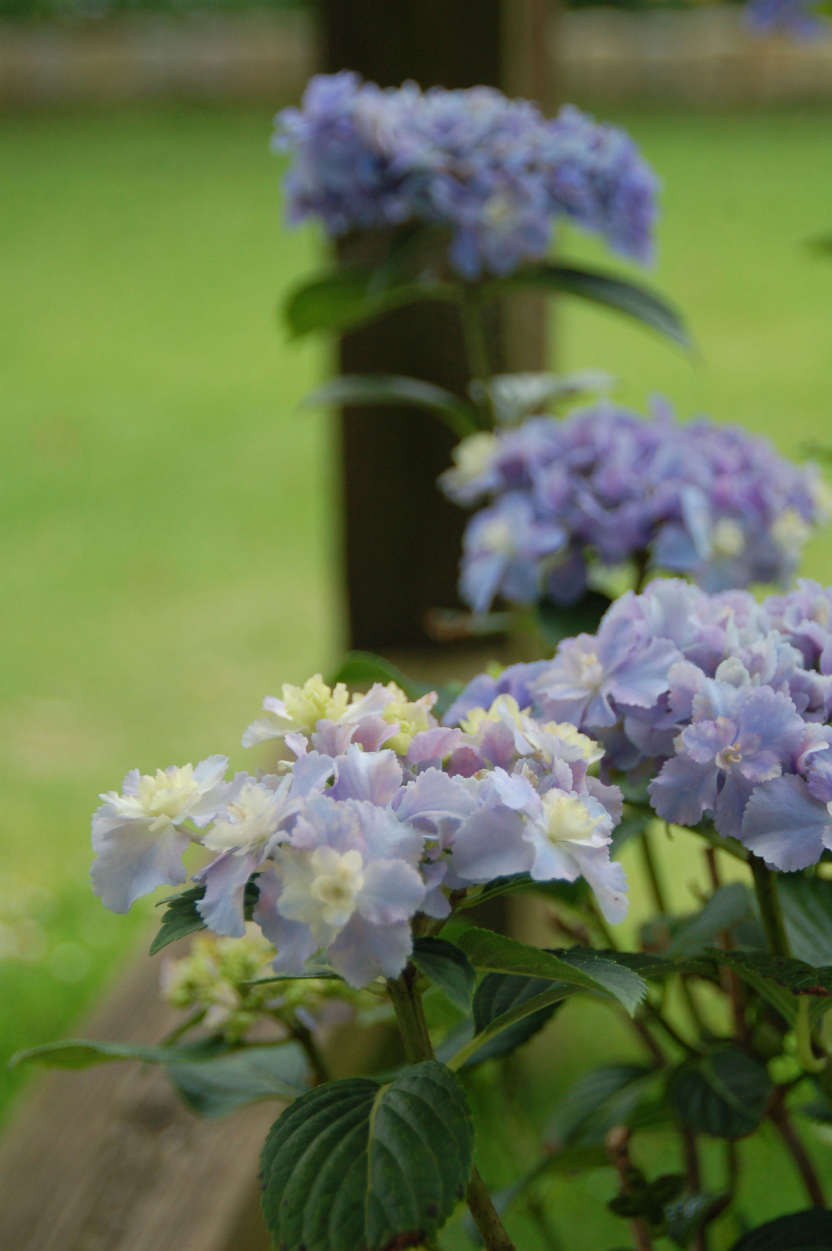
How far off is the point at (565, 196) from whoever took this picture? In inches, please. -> Approximately 32.3 inches.
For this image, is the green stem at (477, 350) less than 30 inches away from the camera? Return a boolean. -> false
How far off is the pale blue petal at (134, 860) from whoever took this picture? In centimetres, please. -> It's roughly 52.5 centimetres from the lens.
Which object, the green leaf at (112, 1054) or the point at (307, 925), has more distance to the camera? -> The green leaf at (112, 1054) is deeper.
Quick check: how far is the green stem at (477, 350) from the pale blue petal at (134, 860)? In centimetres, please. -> Close to 43.8 centimetres.
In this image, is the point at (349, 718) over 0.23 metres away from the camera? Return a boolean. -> true
